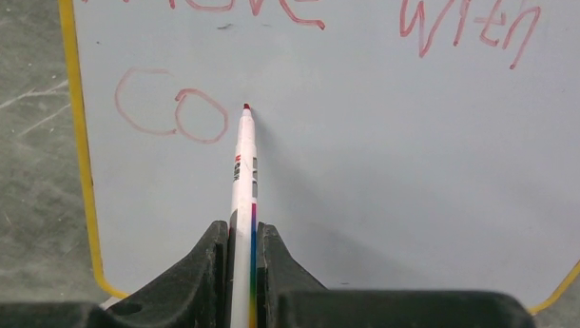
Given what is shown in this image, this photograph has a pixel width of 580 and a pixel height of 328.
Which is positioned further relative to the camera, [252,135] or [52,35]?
[52,35]

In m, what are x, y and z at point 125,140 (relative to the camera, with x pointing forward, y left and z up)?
(0.217, 0.089, 0.013)

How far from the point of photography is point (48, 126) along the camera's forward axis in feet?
1.078

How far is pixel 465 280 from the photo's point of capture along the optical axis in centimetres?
30.3

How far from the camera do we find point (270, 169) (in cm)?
23.5

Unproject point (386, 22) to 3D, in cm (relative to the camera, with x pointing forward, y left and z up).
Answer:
(20.0, -4.5, 6.6)

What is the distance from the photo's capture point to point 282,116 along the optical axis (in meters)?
0.219

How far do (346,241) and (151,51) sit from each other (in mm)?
165

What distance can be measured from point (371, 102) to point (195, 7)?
99mm

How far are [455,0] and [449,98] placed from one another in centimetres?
4.9

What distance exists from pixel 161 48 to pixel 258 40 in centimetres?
4.6

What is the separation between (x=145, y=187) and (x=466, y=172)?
18.9 cm

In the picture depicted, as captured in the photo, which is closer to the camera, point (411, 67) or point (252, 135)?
point (252, 135)

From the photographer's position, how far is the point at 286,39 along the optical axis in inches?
7.82

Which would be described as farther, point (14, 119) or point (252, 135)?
point (14, 119)

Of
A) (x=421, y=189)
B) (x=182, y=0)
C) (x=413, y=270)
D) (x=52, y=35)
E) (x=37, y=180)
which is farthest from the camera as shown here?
(x=52, y=35)

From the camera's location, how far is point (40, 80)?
1.117 ft

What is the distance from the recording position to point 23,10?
358 millimetres

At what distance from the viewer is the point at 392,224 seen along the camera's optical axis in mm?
267

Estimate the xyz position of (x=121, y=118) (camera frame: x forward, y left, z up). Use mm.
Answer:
(210, 88, 24)

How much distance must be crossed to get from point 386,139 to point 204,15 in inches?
4.54

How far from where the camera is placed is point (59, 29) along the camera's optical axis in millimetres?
361

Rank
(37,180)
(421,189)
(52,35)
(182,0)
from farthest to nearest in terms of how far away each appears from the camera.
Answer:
(52,35) → (37,180) → (421,189) → (182,0)
